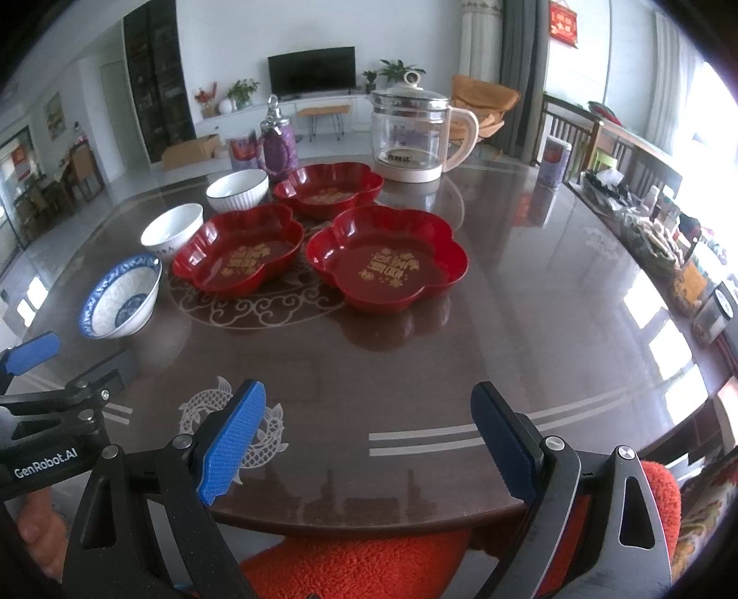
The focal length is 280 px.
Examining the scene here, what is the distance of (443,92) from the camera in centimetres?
227.5

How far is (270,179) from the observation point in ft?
1.708

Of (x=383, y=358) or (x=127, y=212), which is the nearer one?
(x=383, y=358)

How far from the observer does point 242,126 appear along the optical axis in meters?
2.352

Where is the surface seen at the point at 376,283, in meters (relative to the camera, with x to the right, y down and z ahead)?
(0.013, -0.025, 0.325)

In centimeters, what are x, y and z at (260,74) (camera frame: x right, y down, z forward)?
(-106.9, -236.8, 206.1)

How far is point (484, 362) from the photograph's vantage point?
257mm

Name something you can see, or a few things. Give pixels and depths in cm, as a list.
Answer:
- cream handle (470, 143): 48.3 cm

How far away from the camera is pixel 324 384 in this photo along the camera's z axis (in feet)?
0.815

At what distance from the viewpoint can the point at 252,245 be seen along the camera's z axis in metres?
0.381

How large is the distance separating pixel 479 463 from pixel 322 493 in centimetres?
12.8

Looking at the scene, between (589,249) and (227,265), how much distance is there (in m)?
0.591

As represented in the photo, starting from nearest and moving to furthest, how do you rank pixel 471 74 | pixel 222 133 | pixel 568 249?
pixel 568 249
pixel 471 74
pixel 222 133

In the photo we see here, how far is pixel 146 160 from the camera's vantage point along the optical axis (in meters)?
2.490

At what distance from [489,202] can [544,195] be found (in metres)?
0.186

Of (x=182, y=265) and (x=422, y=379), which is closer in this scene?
(x=422, y=379)

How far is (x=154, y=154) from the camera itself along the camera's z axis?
238.5 centimetres

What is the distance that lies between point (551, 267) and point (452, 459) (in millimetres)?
312
